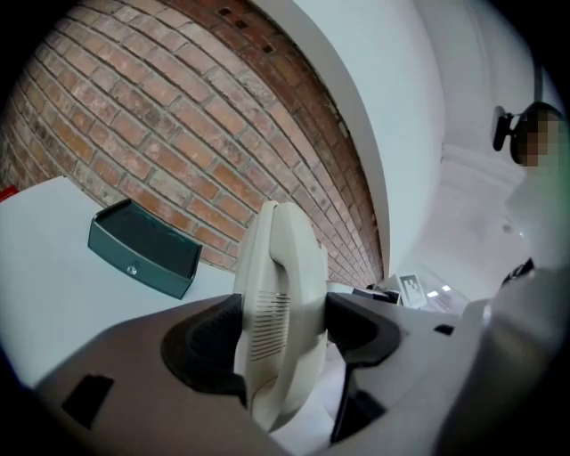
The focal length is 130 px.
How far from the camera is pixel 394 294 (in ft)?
0.515

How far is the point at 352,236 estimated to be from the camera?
78.5 cm

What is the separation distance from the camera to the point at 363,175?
23.13 inches

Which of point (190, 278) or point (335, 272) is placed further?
point (335, 272)

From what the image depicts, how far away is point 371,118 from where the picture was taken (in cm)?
29.0

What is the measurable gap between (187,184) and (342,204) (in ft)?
2.008

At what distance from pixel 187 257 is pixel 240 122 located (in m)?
0.371

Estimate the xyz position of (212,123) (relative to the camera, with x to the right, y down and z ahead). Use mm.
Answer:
(-179, -261, 262)

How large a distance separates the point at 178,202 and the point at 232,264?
0.285 m

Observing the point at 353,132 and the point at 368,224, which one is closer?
the point at 353,132

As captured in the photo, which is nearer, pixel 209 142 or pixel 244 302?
pixel 244 302

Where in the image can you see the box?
(143, 249)

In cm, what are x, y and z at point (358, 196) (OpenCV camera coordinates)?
(38.3, -16.4, 63.8)

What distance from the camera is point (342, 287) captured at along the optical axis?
6.72 inches

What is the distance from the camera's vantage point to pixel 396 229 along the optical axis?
2.482 ft

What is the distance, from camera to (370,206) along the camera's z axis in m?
0.731

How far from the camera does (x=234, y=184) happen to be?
360 millimetres

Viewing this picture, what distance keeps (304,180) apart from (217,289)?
0.460 metres
